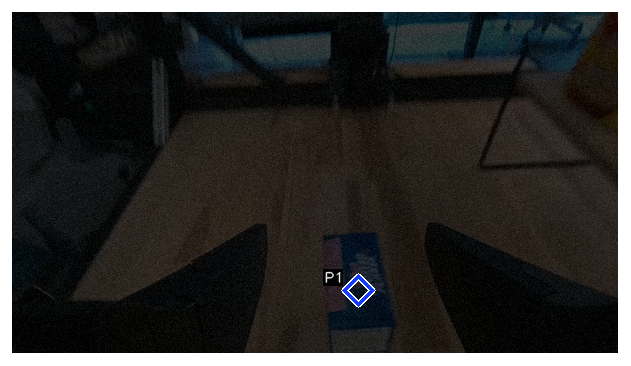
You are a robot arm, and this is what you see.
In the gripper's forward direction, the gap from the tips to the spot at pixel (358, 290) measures 7 cm.
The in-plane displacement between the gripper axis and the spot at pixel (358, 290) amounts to 1 cm right and 8 cm down.
